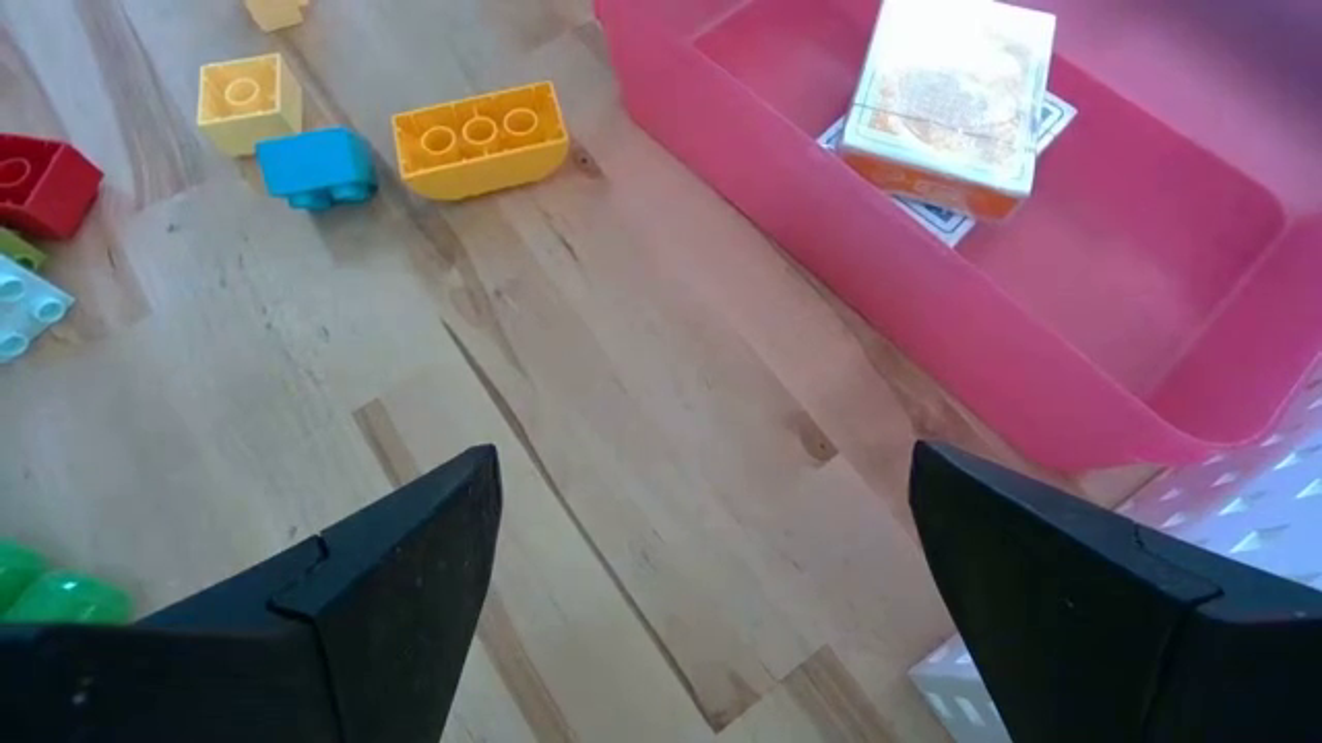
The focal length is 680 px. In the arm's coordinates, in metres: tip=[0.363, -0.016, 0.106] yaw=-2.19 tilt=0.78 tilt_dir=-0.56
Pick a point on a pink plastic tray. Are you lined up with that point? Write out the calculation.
Pink plastic tray: at (1112, 322)
Going straight down, the gripper lands at: (711, 575)
Gap right in the picture: about 0.153 m
Gap up in the picture: about 0.091 m
Picture right, in the arm's axes = (cos(yaw), sin(yaw)) = (cos(-2.19), sin(-2.19)) = (-0.580, -0.814)
Picture up, in the arm's axes = (-sin(yaw), cos(yaw)) = (0.814, -0.580)
Move = gap right * picture right + gap up * picture up = 0.153 * (-0.580, -0.814) + 0.091 * (0.814, -0.580) = (-0.015, -0.177) m
Goal = tip + move = (0.363, -0.016) + (-0.015, -0.177) = (0.348, -0.193) m
Distance to move = sqrt((-0.015)^2 + (-0.177)^2) = 0.178 m
Lined up (within 0.02 m)? 0.178 >= 0.02, so no
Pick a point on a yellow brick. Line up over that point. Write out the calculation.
Yellow brick: at (250, 93)
Going straight down, the gripper lands at: (711, 575)
Gap right in the picture: about -0.179 m
Gap up in the picture: about 0.182 m
Picture right, in the arm's axes = (cos(yaw), sin(yaw)) = (cos(-2.19), sin(-2.19)) = (-0.580, -0.814)
Picture up, in the arm's axes = (-sin(yaw), cos(yaw)) = (0.814, -0.580)
Move = gap right * picture right + gap up * picture up = -0.179 * (-0.580, -0.814) + 0.182 * (0.814, -0.580) = (0.252, 0.040) m
Goal = tip + move = (0.363, -0.016) + (0.252, 0.040) = (0.615, 0.024) m
Distance to move = sqrt(0.252^2 + 0.040^2) = 0.255 m
Already lined up (within 0.02 m)? 0.255 >= 0.02, so no
